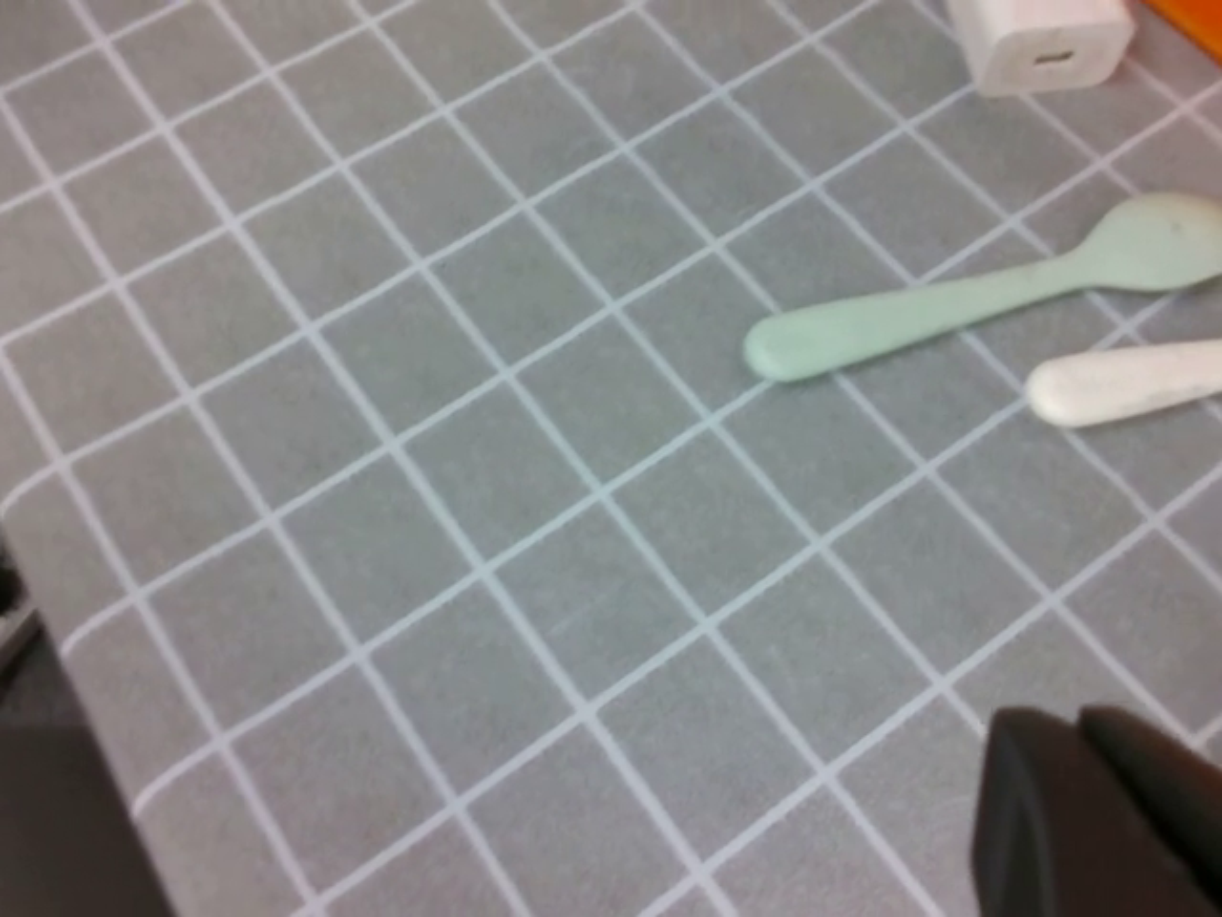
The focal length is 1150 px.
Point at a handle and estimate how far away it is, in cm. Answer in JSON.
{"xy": [1079, 390], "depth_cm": 32.8}
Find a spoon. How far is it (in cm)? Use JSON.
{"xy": [1156, 243], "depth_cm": 34.6}
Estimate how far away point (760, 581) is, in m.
0.32
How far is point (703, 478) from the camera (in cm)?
32.8
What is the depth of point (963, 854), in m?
0.28
